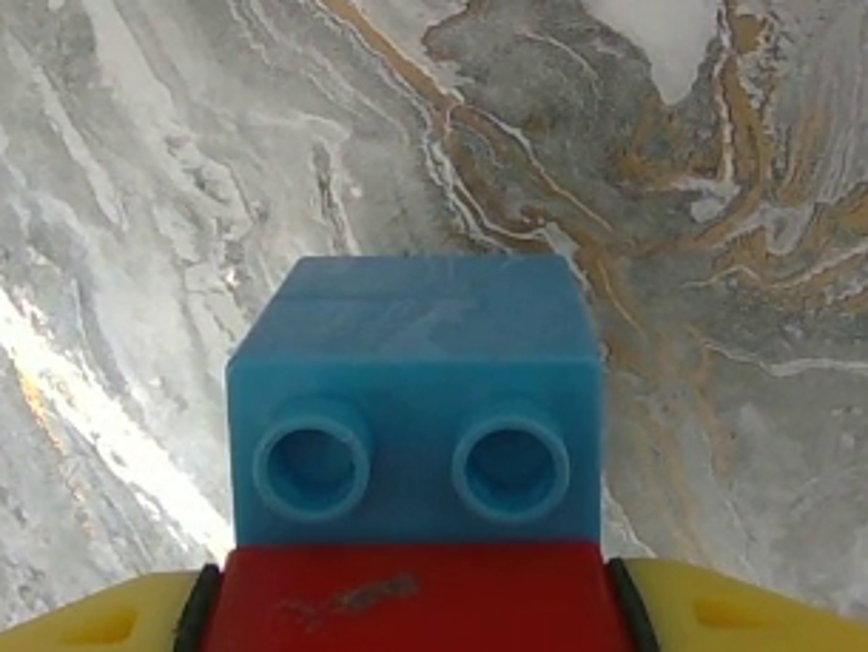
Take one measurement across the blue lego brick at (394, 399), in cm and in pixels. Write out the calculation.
Actual span ≈ 3.1 cm
Opposite edges: (228, 402), (601, 397)
Span in pixels = √((601 - 228)² + (402 - 397)²) = 373 px
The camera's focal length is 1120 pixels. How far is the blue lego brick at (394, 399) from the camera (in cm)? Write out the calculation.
Distance from the camera = focal length · actual span / span in pixels = 1120 · 3.1 / 373 = 9.3 cm
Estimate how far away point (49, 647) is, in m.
0.076
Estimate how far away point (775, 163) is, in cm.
16.3
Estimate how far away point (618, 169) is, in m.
0.165
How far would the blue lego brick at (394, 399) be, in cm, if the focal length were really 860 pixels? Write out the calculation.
Distance from the camera = focal length · actual span / span in pixels = 860 · 3.1 / 373 = 7.1 cm
